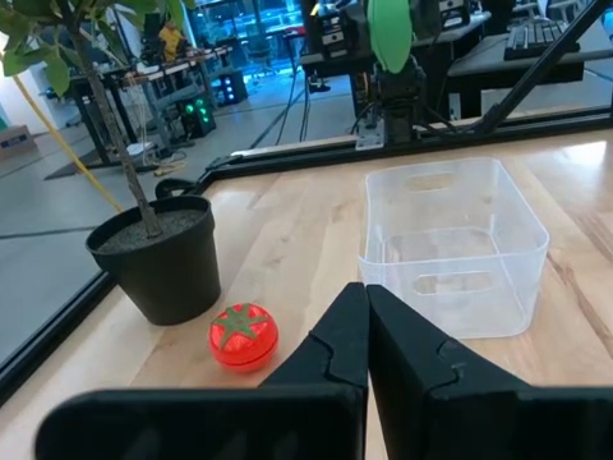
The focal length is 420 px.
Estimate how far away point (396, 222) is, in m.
0.486
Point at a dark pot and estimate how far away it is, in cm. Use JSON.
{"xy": [165, 272], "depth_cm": 37.4}
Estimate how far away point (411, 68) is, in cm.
65.8
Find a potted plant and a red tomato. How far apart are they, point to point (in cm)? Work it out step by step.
Potted plant: at (151, 244), depth ≈ 35.4 cm
Red tomato: at (244, 327), depth ≈ 32.5 cm
Difference in the image plane ≈ 10.8 cm
Depth difference = 35.4 - 32.5 = 2.9 cm
Straight-line distance = √(difference in the image plane² + depth difference²) = √(10.8² + 2.9²) = 11.2 cm
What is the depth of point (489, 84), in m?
1.010
